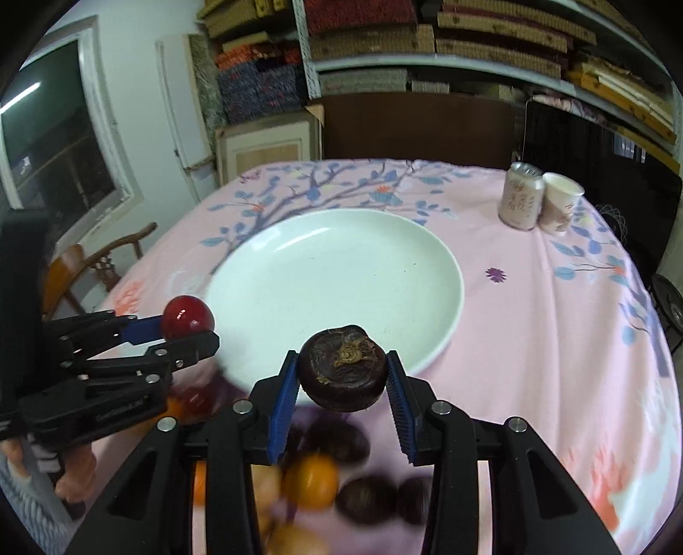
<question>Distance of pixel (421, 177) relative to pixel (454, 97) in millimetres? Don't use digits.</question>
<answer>Six hundred eighty-six millimetres</answer>
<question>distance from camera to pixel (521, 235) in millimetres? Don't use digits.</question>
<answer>Three hundred eighteen millimetres</answer>
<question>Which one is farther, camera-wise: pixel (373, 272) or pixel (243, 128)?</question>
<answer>Pixel (243, 128)</answer>
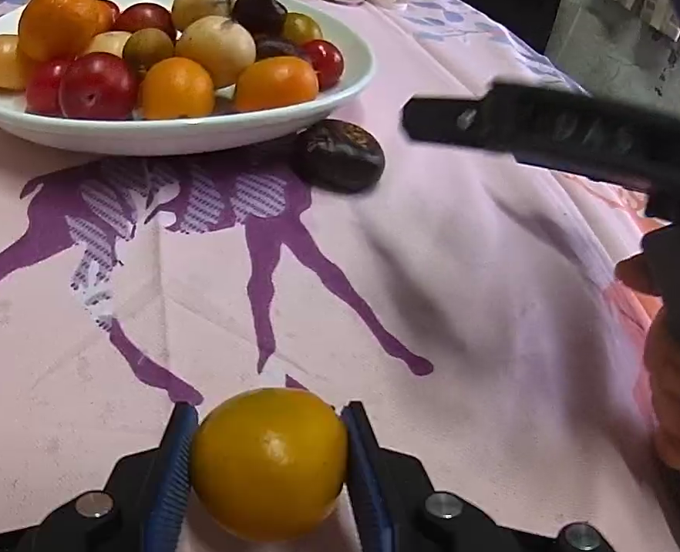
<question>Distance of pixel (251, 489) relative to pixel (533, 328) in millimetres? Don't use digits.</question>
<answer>One hundred fifty-two millimetres</answer>
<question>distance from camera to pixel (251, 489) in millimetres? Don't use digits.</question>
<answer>Ninety-six millimetres</answer>
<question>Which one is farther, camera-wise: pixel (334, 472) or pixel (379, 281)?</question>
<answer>Pixel (379, 281)</answer>
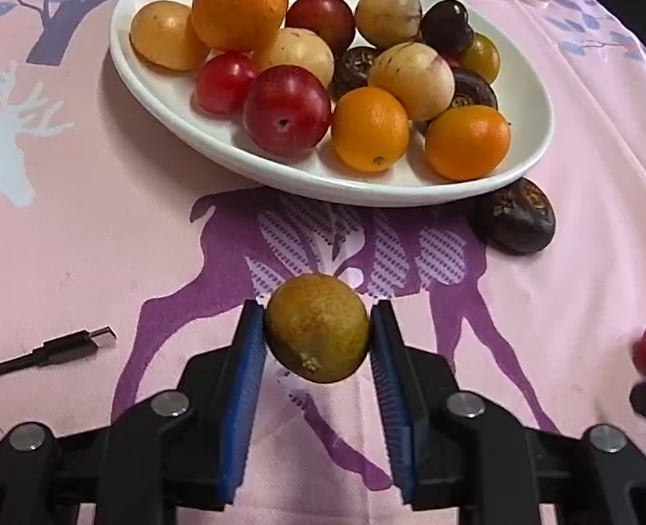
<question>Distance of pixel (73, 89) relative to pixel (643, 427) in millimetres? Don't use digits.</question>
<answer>Three hundred thirty-three millimetres</answer>
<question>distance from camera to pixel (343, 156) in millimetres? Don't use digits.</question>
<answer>Two hundred millimetres</answer>
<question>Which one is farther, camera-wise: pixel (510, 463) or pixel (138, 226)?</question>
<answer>Pixel (138, 226)</answer>
